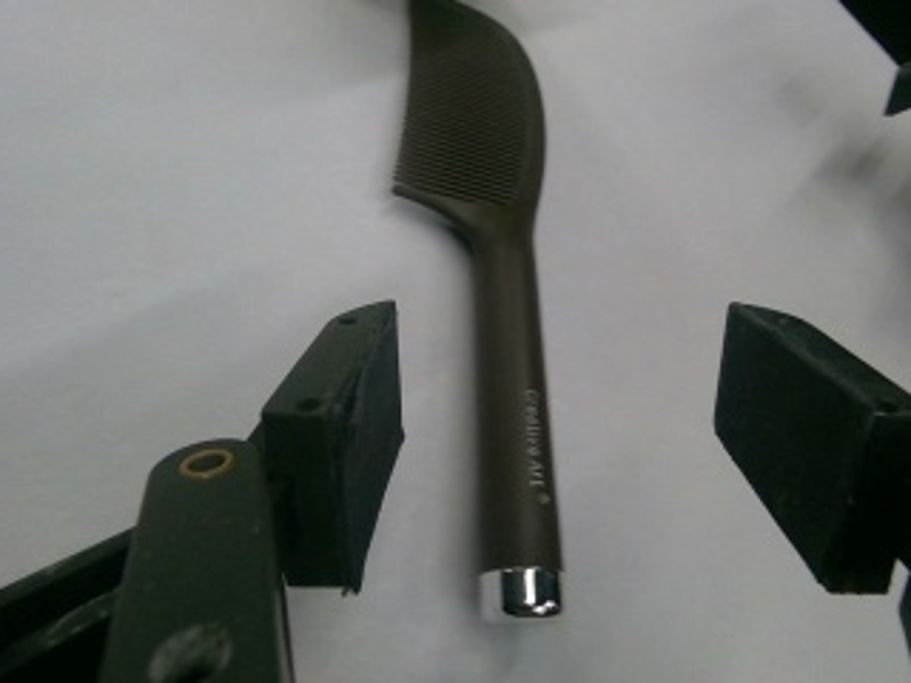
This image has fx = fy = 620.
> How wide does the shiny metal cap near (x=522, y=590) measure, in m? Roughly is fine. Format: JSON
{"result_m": 0.01}
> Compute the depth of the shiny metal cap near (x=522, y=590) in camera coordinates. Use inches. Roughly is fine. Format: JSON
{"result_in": 5}
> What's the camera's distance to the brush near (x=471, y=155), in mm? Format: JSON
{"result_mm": 197}
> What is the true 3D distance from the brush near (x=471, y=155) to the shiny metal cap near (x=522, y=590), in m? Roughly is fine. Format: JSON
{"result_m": 0.13}
